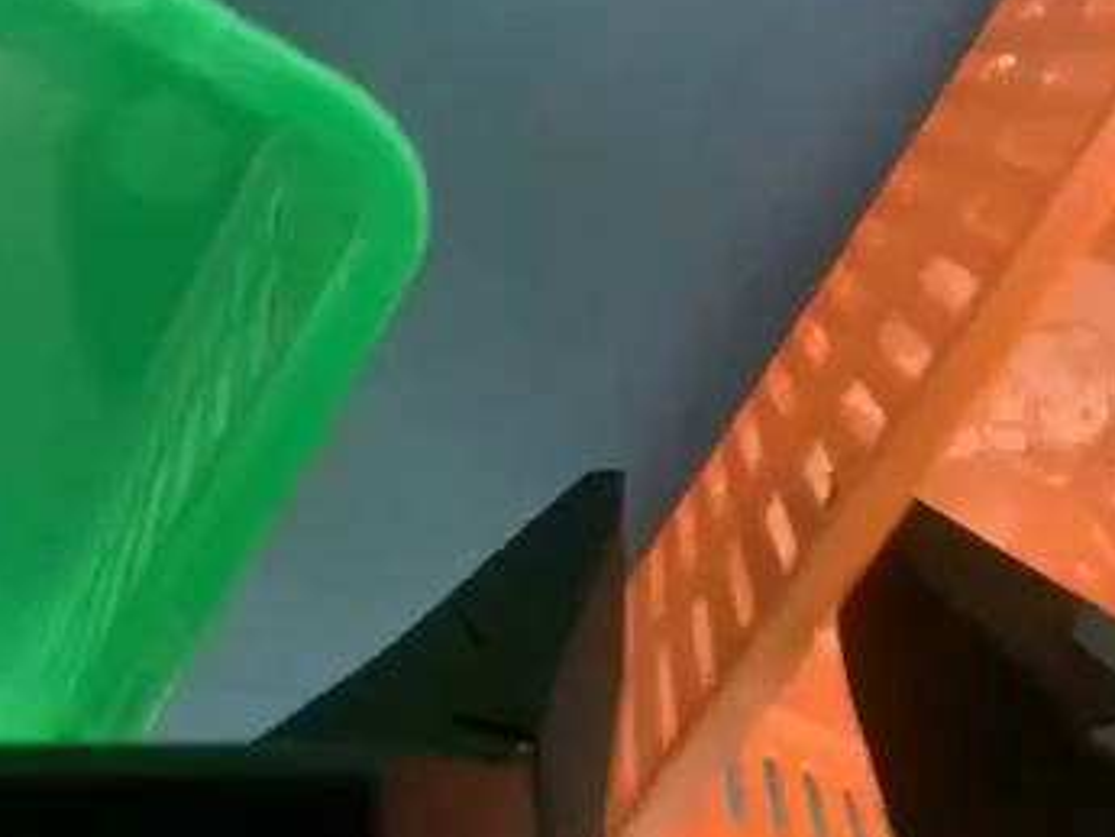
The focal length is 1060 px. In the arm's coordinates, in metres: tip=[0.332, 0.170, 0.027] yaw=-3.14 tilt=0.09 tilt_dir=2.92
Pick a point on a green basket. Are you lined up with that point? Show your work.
Green basket: pixel (24, 221)
Where the gripper would land: (740, 485)
Error right in the picture ≈ -0.075 m
Error up in the picture ≈ 0.030 m
Picture right, in the arm's axes = (cos(yaw), sin(yaw)) = (cos(-3.14), sin(-3.14)) = (-1.000, -0.002)
Picture up, in the arm's axes = (-sin(yaw), cos(yaw)) = (0.002, -1.000)
Move = error right × picture right + error up × picture up = -0.075 × (-1.000, -0.002) + 0.030 × (0.002, -1.000) = (0.075, -0.030) m
New position = tip + move = (0.332, 0.170) + (0.075, -0.030) = (0.407, 0.140) m
Length of the move = √(0.075² + (-0.030)²) = 0.081 m
Lined up (within 0.02 m)? 0.081 ≥ 0.02, so no
